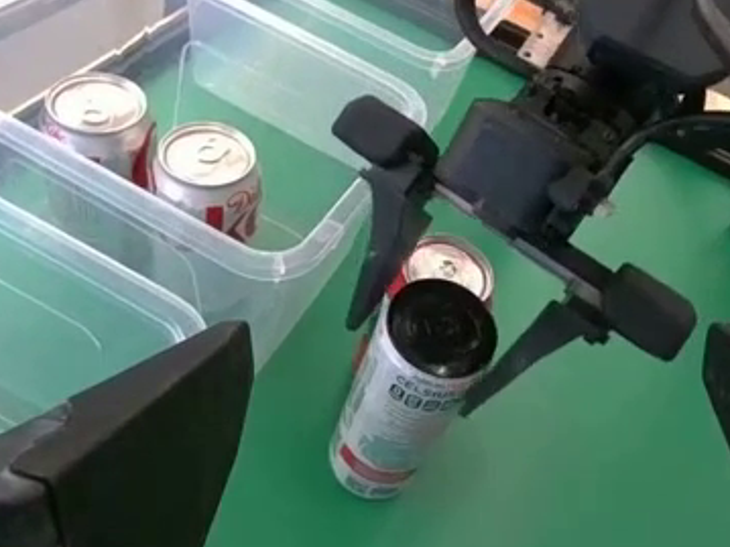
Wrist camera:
What translation, sideways and vertical only, points the jaws at the dark-topped can seen at (413, 385)? Report lengths in inches.
Answer: Left 0.6 inches, down 4.4 inches.
How far ahead of your fingertips is the dark-topped can seen at (413, 385), counting only the way the gripper faces? Report lengths in inches.
Answer: 6.3 inches.
